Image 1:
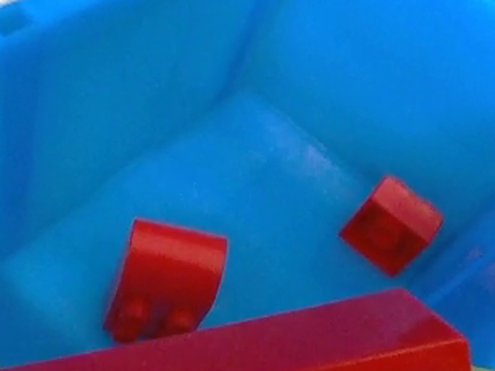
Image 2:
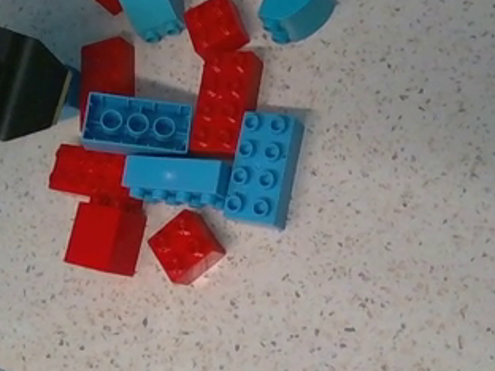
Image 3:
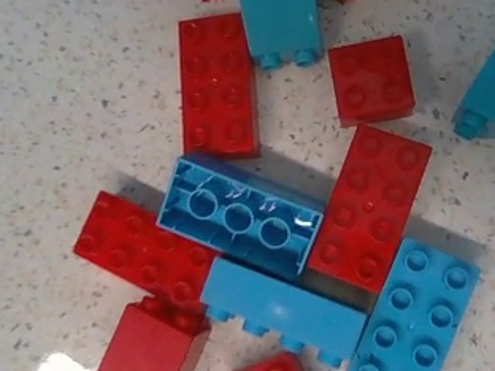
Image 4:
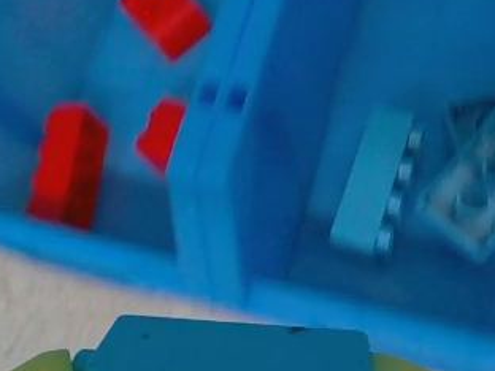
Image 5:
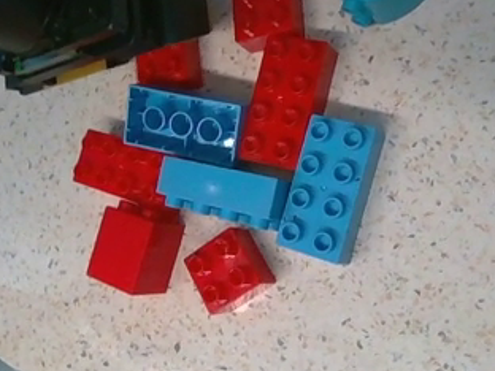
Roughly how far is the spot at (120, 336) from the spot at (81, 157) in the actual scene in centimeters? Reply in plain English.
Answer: The actual distance between the spot at (120, 336) and the spot at (81, 157) is close to 10.2 centimetres.
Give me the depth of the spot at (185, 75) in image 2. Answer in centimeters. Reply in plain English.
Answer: From the lens, the spot at (185, 75) in image 2 is about 40.8 centimetres away.
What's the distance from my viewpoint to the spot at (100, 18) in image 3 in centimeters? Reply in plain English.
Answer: The camera sees the spot at (100, 18) in image 3 at a depth of 30.9 centimetres.
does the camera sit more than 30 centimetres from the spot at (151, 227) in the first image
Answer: no
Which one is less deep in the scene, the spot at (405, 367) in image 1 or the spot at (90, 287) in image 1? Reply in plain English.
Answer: The spot at (405, 367) in image 1 and the spot at (90, 287) in image 1 differ in depth, and the closer of them is the spot at (405, 367) in image 1.
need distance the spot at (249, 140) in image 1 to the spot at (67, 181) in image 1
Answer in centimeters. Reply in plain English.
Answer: The spot at (67, 181) in image 1 lies at a distance from the spot at (249, 140) in image 1 of about 10.8 centimetres.
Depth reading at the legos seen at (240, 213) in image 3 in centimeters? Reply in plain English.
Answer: The estimated depth of the legos seen at (240, 213) in image 3 from the camera is 26.6 centimetres.
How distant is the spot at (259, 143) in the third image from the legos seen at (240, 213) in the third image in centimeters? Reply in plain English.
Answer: The segment joining the legos seen at (240, 213) in the third image and the spot at (259, 143) in the third image has a length of 3.6 centimetres.
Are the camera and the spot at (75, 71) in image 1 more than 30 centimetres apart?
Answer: no
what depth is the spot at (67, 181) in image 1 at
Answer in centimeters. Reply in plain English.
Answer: Along the camera's viewing axis, the spot at (67, 181) in image 1 is 22.2 centimetres out.
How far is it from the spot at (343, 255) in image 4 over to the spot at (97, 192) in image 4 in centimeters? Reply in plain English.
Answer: The distance separating the spot at (343, 255) in image 4 and the spot at (97, 192) in image 4 is roughly 13.8 centimetres.
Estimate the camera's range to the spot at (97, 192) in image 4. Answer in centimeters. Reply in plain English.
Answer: From the look of it, the spot at (97, 192) in image 4 is 33.9 centimetres from the camera.
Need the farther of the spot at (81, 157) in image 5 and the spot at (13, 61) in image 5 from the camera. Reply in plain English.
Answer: Measured from the camera, the farther of the spot at (81, 157) in image 5 and the spot at (13, 61) in image 5 is the spot at (81, 157) in image 5.
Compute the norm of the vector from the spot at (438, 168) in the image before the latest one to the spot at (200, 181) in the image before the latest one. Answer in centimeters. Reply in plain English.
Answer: Between the spot at (438, 168) in the image before the latest one and the spot at (200, 181) in the image before the latest one, the distance is 13.7 centimetres.
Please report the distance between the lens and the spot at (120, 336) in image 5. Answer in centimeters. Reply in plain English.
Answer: The camera sees the spot at (120, 336) in image 5 at a depth of 34.5 centimetres.
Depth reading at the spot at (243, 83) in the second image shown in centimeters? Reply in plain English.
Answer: The spot at (243, 83) in the second image shown is at a depth of 36.8 centimetres.
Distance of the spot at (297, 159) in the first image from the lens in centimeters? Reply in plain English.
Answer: The spot at (297, 159) in the first image is at a depth of 30.8 centimetres.
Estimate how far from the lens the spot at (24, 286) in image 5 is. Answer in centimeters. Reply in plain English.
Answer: The distance from the camera to the spot at (24, 286) in image 5 is 38.0 centimetres.
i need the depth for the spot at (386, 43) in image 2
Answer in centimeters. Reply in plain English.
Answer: The distance between the lens and the spot at (386, 43) in image 2 is 36.1 centimetres.
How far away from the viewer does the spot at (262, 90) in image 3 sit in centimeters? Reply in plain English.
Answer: Seen from the camera, the spot at (262, 90) in image 3 lies at a depth of 28.9 centimetres.
